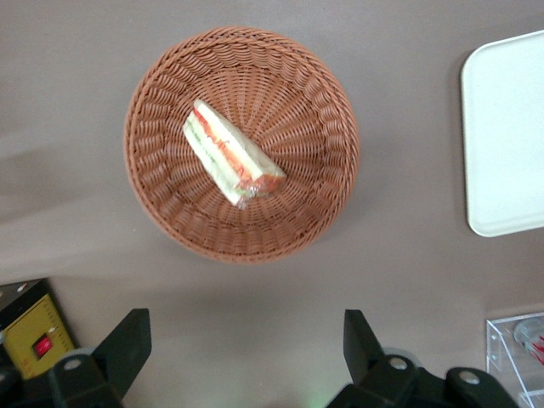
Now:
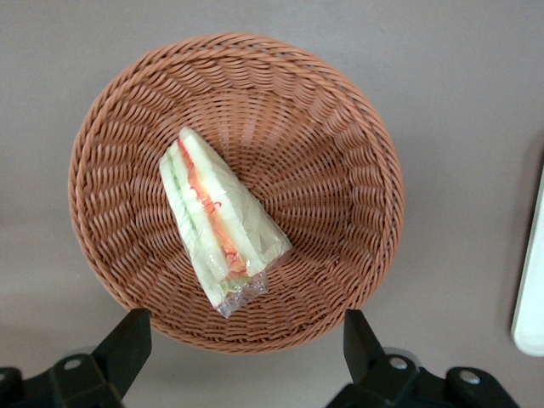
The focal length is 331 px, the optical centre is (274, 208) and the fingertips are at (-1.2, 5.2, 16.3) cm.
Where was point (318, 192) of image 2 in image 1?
[298, 133]
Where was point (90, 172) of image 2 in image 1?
[137, 142]
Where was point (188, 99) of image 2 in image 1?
[195, 81]
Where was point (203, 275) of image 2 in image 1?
[224, 187]
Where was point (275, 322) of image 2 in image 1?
[283, 236]
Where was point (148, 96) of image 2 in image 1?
[169, 82]
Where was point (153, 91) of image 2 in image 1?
[172, 78]
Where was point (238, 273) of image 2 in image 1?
[246, 181]
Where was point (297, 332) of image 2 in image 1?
[299, 238]
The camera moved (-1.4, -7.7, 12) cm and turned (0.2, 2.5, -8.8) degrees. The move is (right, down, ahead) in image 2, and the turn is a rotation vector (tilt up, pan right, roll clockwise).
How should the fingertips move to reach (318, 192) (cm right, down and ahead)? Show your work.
In image 1: (298, 133)
Lens distortion: small
Without the rotation = (298, 133) rotated by (-0.2, -2.5, 8.8) degrees = (295, 138)
Disparity in y = 138 - 192 = -54 px
Pixels from centre = 138 - 208 = -70 px
Depth = (focal length * move down - pixels from centre * move ahead) / disparity = (331 * (-7.7) - (-70) * 12) / (-54) = (-2548.7 - (-840)) / (-54) = -1708.7 / (-54) = 31.6 cm
Right of the camera = (x - centre x) * depth / focal length = (318 - 274) * 31.6 / 331 = 4.2 cm
Down from the camera = (y - centre y) * depth / focal length = (192 - 208) * 31.6 / 331 = -1.5 cm
Offset = (right, down, depth) - fingertips = (4.2, -1.5, 31.6) - (-1.2, 5.2, 16.3) = (5.4, -6.7, 15.3) cm
Between the fingers? no
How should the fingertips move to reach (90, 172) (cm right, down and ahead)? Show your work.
In image 1: (137, 142)
Lens distortion: small
Without the rotation = (137, 142) rotated by (-0.2, -2.5, 8.8) degrees = (132, 120)
Disparity in y = 120 - 172 = -52 px
Pixels from centre = 120 - 208 = -88 px
Depth = (focal length * move down - pixels from centre * move ahead) / disparity = (331 * (-7.7) - (-88) * 12) / (-52) = (-2548.7 - (-1056)) / (-52) = -1492.7 / (-52) = 28.7 cm
Right of the camera = (x - centre x) * depth / focal length = (90 - 274) * 28.7 / 331 = -16.0 cm
Down from the camera = (y - centre y) * depth / focal length = (172 - 208) * 28.7 / 331 = -3.1 cm
Offset = (right, down, depth) - fingertips = (-16.0, -3.1, 28.7) - (-1.2, 5.2, 16.3) = (-14.8, -8.3, 12.4) cm
Between the fingers? no
